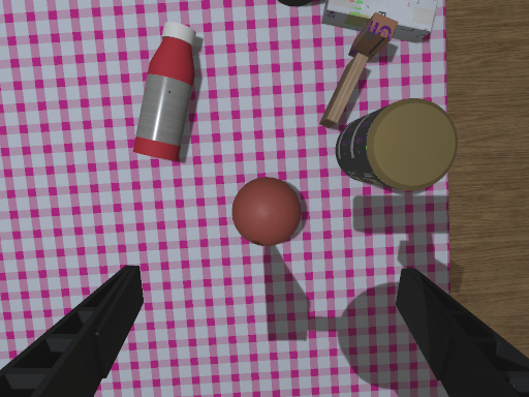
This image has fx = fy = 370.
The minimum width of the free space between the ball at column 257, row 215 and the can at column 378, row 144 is 5.4 cm.
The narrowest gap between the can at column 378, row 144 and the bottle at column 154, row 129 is 15.1 cm.
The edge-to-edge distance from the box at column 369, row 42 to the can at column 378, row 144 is 5.5 cm.
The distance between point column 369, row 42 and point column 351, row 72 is 2.9 cm.
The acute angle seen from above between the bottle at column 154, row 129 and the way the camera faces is 15°.
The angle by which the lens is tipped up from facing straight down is 6°.
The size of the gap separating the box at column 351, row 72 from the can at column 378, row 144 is 1.3 cm.
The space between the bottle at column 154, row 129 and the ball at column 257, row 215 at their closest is 6.7 cm.
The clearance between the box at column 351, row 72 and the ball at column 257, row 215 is 6.9 cm.
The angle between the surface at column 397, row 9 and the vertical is 90°.
